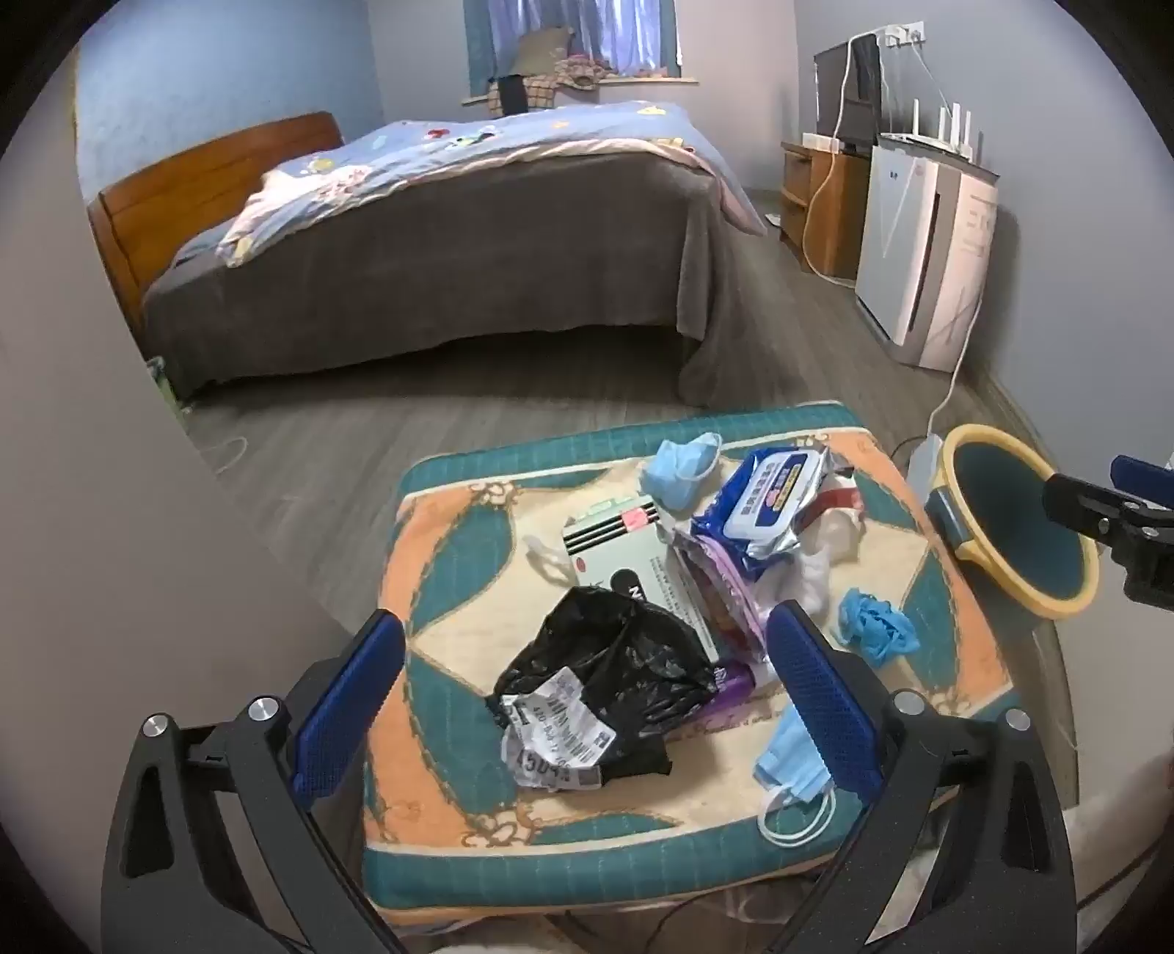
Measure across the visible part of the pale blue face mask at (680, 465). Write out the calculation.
Actual span: about 4.9 cm
Endpoints: (657, 452), (704, 478)
Span in pixels = sqrt((704 - 657)^2 + (478 - 452)^2) = 54 px
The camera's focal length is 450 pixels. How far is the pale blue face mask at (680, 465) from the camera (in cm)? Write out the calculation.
Distance from the camera = focal length * actual span / span in pixels = 450 * 4.9 / 54 = 40.8 cm
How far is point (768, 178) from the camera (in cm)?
246.9
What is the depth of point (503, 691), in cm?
26.1
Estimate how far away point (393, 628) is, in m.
0.10
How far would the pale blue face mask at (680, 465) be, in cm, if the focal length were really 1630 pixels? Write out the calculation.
Distance from the camera = focal length * actual span / span in pixels = 1630 * 4.9 / 54 = 147.9 cm
